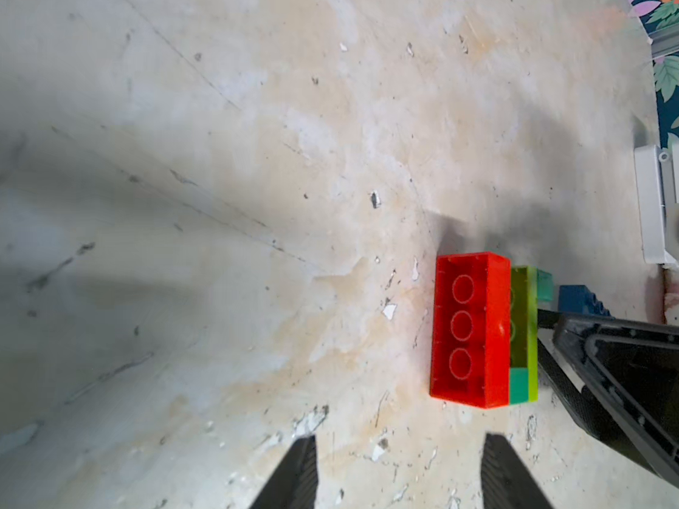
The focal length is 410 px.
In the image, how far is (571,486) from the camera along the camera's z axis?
28.4 centimetres

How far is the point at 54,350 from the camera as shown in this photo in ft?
0.370

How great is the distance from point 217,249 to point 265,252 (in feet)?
0.053

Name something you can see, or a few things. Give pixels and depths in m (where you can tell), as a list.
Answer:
- red brick (465, 330): 0.181 m
- blue brick (582, 300)

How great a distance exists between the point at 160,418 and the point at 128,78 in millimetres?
90

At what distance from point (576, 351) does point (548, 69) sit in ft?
0.769

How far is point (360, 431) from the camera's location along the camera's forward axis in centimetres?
16.8

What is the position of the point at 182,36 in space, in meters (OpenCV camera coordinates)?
(-0.048, -0.065, 0.133)

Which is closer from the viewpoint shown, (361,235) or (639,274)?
(361,235)

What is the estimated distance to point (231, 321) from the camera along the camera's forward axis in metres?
0.139

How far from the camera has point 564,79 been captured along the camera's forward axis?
13.15 inches

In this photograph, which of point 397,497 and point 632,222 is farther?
point 632,222

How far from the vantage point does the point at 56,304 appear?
113 mm

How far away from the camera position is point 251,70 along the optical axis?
0.147 meters

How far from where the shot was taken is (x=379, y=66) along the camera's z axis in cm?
18.6

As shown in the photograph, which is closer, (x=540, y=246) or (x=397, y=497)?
(x=397, y=497)

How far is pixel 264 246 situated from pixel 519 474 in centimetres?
10.2

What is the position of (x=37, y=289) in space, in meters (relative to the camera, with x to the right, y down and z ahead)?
(-0.070, 0.007, 0.111)
